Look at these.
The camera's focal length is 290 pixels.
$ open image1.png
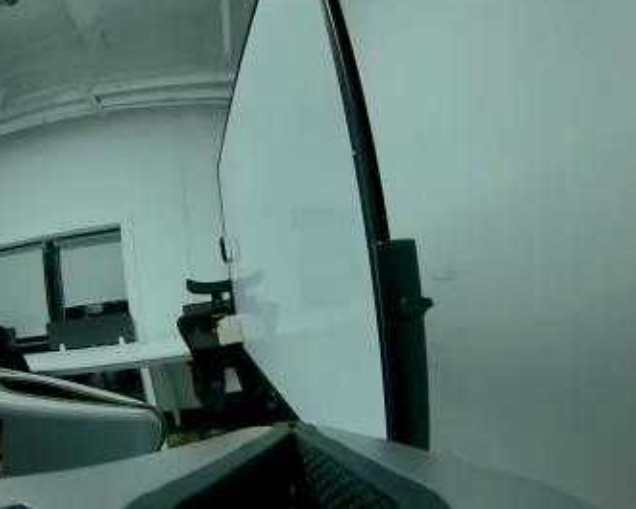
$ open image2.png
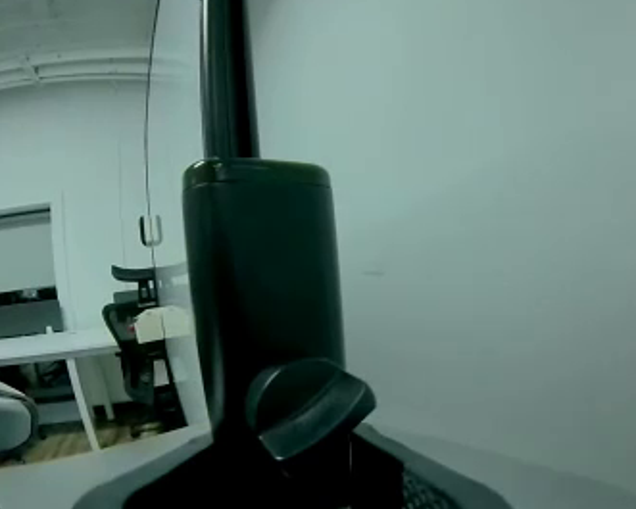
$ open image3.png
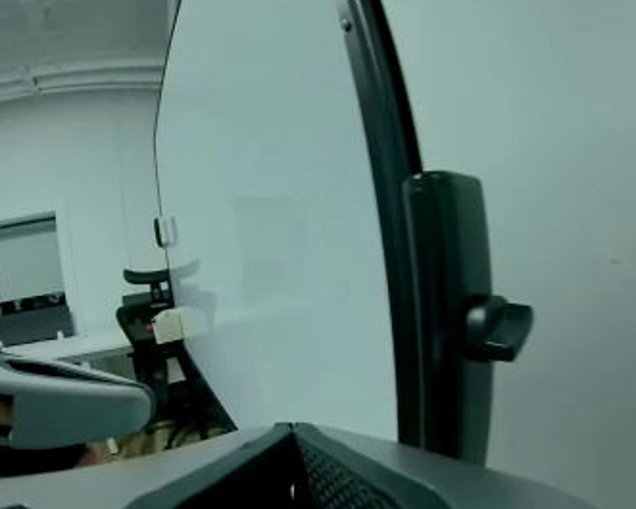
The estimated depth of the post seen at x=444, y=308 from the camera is 10 cm.
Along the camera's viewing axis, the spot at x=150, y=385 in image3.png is 152 cm out.
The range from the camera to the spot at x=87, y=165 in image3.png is 196 cm.
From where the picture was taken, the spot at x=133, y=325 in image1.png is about 205 cm away.
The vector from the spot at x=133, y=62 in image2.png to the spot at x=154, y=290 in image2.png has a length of 198 cm.
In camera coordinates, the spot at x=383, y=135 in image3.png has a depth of 12 cm.
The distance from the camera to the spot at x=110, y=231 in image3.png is 203 cm.
